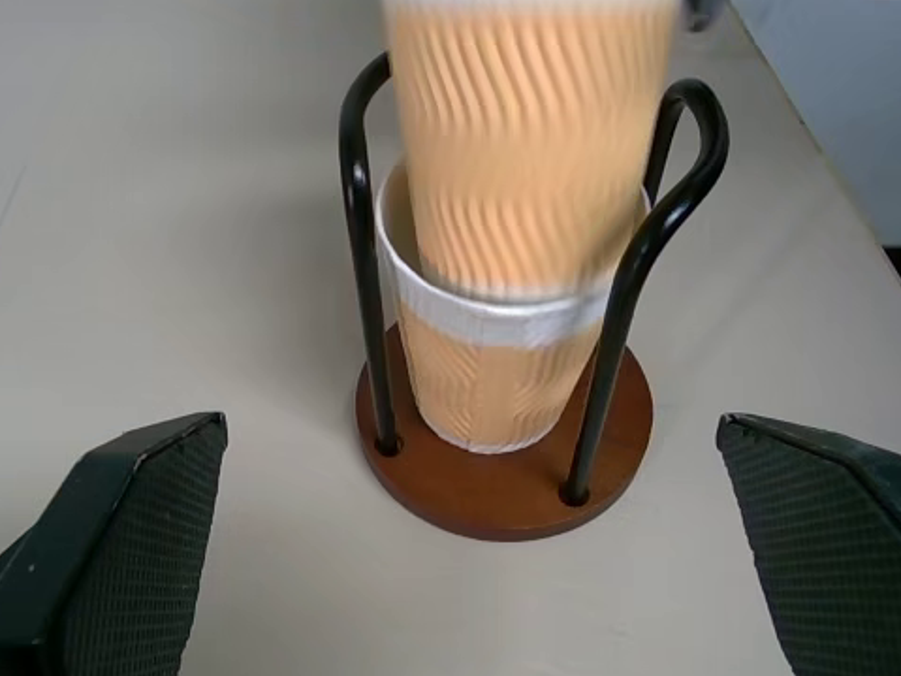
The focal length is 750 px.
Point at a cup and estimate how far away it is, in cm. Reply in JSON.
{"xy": [529, 29], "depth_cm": 12.8}
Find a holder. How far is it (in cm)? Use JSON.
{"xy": [520, 494], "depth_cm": 24.4}
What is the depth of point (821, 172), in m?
0.338
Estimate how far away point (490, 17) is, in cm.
12.7
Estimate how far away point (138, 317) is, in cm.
30.6
